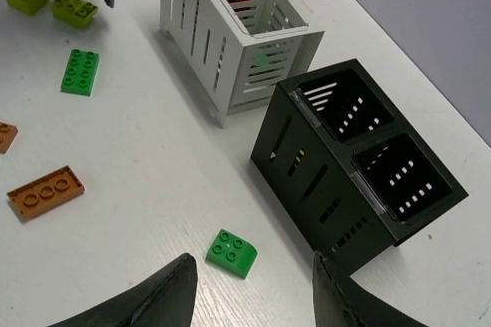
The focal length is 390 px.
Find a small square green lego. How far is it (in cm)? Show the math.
Location: (231, 253)
Edge pixels: (213, 243), (252, 263)
Apparent size = √((252 − 213)² + (263 − 243)²) = 44 px
Physical size ≈ 4.6 cm
Distance from the camera = focal length × physical size / apparent size = 390 × 4.6 / 44 = 40.8 cm
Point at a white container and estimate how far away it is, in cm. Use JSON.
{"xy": [246, 34], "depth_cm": 39.5}
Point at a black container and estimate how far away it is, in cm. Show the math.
Location: (355, 176)
Edge pixels: (289, 78), (403, 240)
Apparent size = √((403 − 289)² + (240 − 78)²) = 198 px
Physical size ≈ 18.9 cm
Distance from the camera = focal length × physical size / apparent size = 390 × 18.9 / 198 = 37.2 cm
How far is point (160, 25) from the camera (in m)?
0.539
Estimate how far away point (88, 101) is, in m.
0.466
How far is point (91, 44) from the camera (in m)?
0.505
